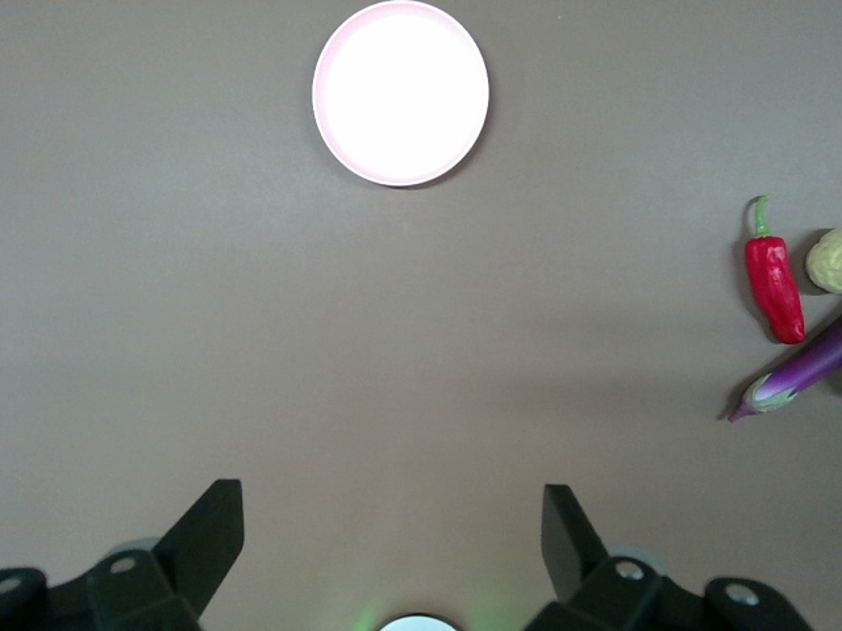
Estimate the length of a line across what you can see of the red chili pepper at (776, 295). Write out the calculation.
Physical span: about 15.5 cm
Edge pixels: (755, 215), (789, 344)
Apparent span = sqrt((789 - 755)^2 + (344 - 215)^2) = 133 px
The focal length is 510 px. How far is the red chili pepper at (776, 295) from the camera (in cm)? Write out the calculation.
Distance = focal length * physical span / apparent span = 510 * 15.5 / 133 = 59.4 cm
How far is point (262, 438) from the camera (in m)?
0.670
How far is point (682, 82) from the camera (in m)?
0.571
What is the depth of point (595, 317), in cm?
61.9
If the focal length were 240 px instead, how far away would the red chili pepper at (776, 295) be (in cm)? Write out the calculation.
Distance = focal length * physical span / apparent span = 240 * 15.5 / 133 = 28.0 cm
